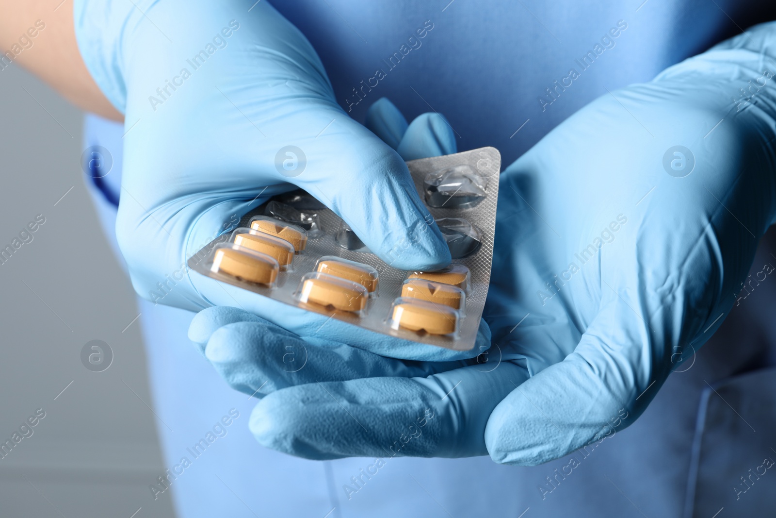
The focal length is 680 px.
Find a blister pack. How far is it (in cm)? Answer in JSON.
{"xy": [358, 275], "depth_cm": 16.1}
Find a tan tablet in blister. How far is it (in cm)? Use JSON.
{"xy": [244, 266], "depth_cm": 15.7}
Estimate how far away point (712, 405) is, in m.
0.199
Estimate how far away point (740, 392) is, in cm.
20.0
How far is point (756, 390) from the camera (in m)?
0.201
